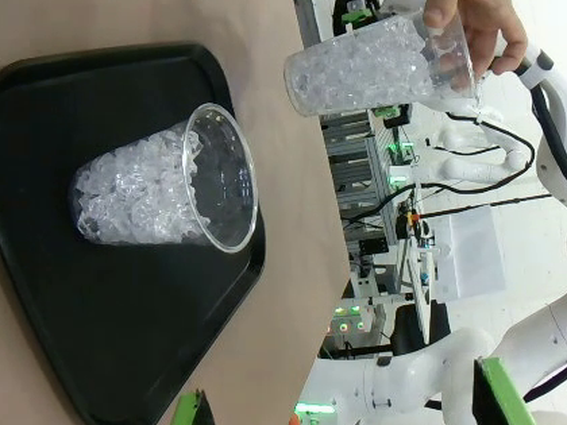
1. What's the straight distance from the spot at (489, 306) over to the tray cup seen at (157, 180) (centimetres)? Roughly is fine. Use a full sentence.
Measured point to point, the spot at (489, 306) and the tray cup seen at (157, 180) are 420 cm apart.
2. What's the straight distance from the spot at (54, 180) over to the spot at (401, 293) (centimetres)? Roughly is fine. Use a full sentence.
Measured point to point, the spot at (54, 180) and the spot at (401, 293) are 267 cm apart.
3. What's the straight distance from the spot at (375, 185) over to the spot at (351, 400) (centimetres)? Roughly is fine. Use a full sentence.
Measured point to point, the spot at (375, 185) and the spot at (351, 400) are 164 cm apart.
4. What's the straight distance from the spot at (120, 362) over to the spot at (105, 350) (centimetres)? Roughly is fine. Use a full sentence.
Measured point to point, the spot at (120, 362) and the spot at (105, 350) are 2 cm apart.
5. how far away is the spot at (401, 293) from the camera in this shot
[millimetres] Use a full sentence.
Looking through the camera, the spot at (401, 293) is about 2787 mm away.
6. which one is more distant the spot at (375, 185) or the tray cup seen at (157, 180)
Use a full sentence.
When the spot at (375, 185) and the tray cup seen at (157, 180) are compared by camera distance, the farther is the spot at (375, 185).
